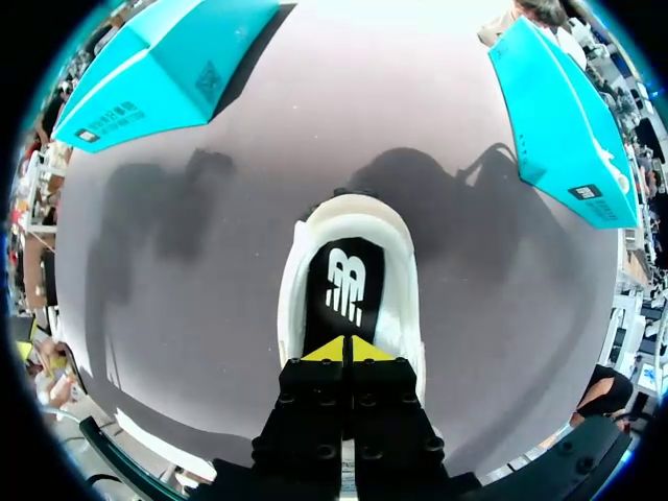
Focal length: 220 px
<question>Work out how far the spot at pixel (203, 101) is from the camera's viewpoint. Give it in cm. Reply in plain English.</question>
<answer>Seen from the camera, the spot at pixel (203, 101) lies at a depth of 15.6 centimeters.</answer>
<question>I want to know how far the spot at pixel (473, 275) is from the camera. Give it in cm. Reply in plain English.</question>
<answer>The distance from the camera to the spot at pixel (473, 275) is 22.0 centimeters.</answer>
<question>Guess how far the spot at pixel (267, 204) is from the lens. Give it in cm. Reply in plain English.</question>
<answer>The depth of the spot at pixel (267, 204) is 20.0 centimeters.</answer>
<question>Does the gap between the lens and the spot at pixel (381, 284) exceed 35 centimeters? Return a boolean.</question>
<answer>False</answer>
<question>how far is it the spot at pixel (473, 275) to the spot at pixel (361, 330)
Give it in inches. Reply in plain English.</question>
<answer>As the crow flies, the spot at pixel (473, 275) to the spot at pixel (361, 330) is 5.9 inches.</answer>
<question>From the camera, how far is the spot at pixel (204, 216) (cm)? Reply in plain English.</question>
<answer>Looking through the camera, the spot at pixel (204, 216) is about 19.4 centimeters away.</answer>
